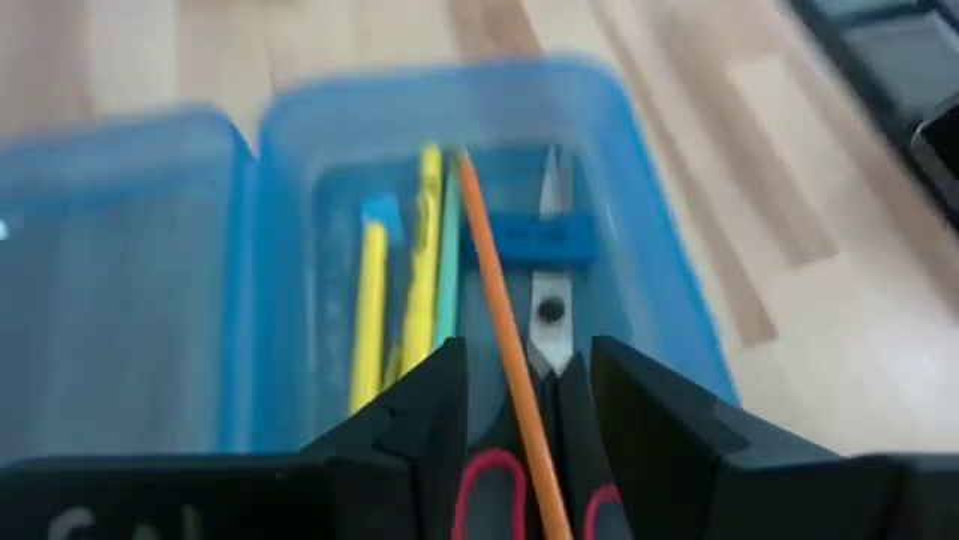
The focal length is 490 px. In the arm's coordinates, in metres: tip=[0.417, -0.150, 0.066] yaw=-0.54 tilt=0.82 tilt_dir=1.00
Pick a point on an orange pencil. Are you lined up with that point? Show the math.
Orange pencil: at (502, 324)
Where the gripper would land if lowered straight down: (508, 414)
Error right in the picture ≈ -0.002 m
Error up in the picture ≈ 0.028 m
Picture right, in the arm's axes = (cos(yaw), sin(yaw)) = (cos(-0.54), sin(-0.54)) = (0.858, -0.514)
Picture up, in the arm's axes = (-sin(yaw), cos(yaw)) = (0.514, 0.858)
Move = error right × picture right + error up × picture up = -0.002 × (0.858, -0.514) + 0.028 × (0.514, 0.858) = (0.013, 0.025) m
New position = tip + move = (0.417, -0.150) + (0.013, 0.025) = (0.430, -0.125) m
Length of the move = √(0.013² + 0.025²) = 0.028 m
Lined up (within 0.02 m)? 0.028 ≥ 0.02, so no
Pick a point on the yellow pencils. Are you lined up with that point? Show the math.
Yellow pencils: at (369, 306)
Where the gripper would land if lowered straight down: (508, 414)
Error right in the picture ≈ -0.050 m
Error up in the picture ≈ 0.037 m
Picture right, in the arm's axes = (cos(yaw), sin(yaw)) = (cos(-0.54), sin(-0.54)) = (0.858, -0.514)
Picture up, in the arm's axes = (-sin(yaw), cos(yaw)) = (0.514, 0.858)
Move = error right × picture right + error up × picture up = -0.050 × (0.858, -0.514) + 0.037 × (0.514, 0.858) = (-0.024, 0.057) m
New position = tip + move = (0.417, -0.150) + (-0.024, 0.057) = (0.393, -0.093) m
Length of the move = √((-0.024)² + 0.057²) = 0.062 m
Lined up (within 0.02 m)? 0.062 ≥ 0.02, so no
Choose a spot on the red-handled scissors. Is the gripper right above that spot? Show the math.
Red-handled scissors: at (547, 300)
Where the gripper would land if lowered straight down: (508, 414)
Error right in the picture ≈ 0.016 m
Error up in the picture ≈ 0.043 m
Picture right, in the arm's axes = (cos(yaw), sin(yaw)) = (cos(-0.54), sin(-0.54)) = (0.858, -0.514)
Picture up, in the arm's axes = (-sin(yaw), cos(yaw)) = (0.514, 0.858)
Move = error right × picture right + error up × picture up = 0.016 × (0.858, -0.514) + 0.043 × (0.514, 0.858) = (0.036, 0.029) m
New position = tip + move = (0.417, -0.150) + (0.036, 0.029) = (0.453, -0.121) m
Length of the move = √(0.036² + 0.029²) = 0.046 m
Lined up (within 0.02 m)? 0.046 ≥ 0.02, so no
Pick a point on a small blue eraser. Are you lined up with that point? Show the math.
Small blue eraser: at (541, 237)
Where the gripper would land if lowered straight down: (508, 414)
Error right in the picture ≈ 0.015 m
Error up in the picture ≈ 0.068 m
Picture right, in the arm's axes = (cos(yaw), sin(yaw)) = (cos(-0.54), sin(-0.54)) = (0.858, -0.514)
Picture up, in the arm's axes = (-sin(yaw), cos(yaw)) = (0.514, 0.858)
Move = error right × picture right + error up × picture up = 0.015 × (0.858, -0.514) + 0.068 × (0.514, 0.858) = (0.048, 0.051) m
New position = tip + move = (0.417, -0.150) + (0.048, 0.051) = (0.465, -0.099) m
Length of the move = √(0.048² + 0.051²) = 0.070 m
Lined up (within 0.02 m)? 0.070 ≥ 0.02, so no
